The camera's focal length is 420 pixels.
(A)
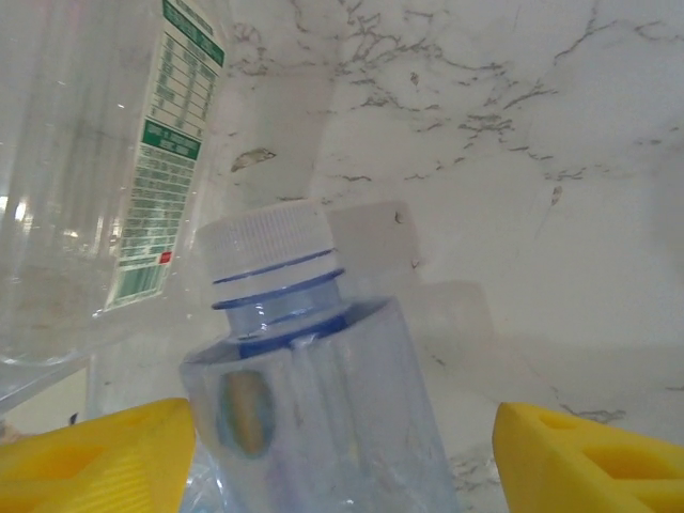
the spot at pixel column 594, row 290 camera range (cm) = 12.2
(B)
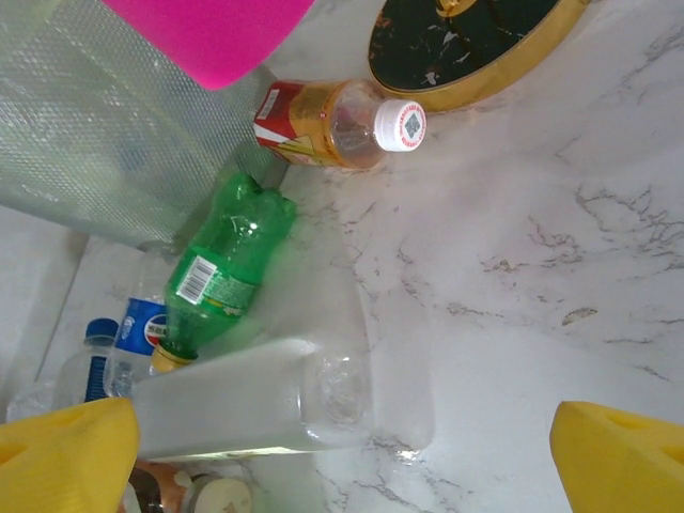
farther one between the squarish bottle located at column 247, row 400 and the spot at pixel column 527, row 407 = squarish bottle located at column 247, row 400
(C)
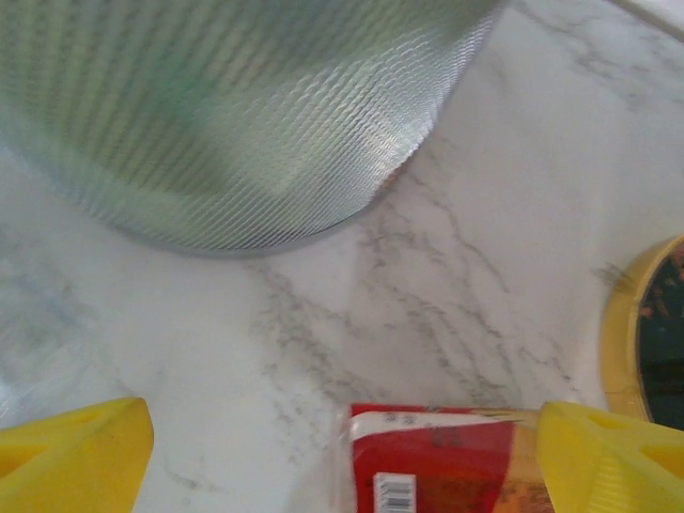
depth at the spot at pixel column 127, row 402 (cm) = 8.6
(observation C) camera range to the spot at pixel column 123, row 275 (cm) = 19.2
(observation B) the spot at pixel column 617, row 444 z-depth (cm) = 7.3
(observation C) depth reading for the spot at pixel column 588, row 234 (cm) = 21.5
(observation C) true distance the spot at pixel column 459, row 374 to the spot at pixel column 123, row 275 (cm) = 16.0
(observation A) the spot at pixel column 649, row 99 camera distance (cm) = 11.6
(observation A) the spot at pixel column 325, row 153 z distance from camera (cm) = 12.8
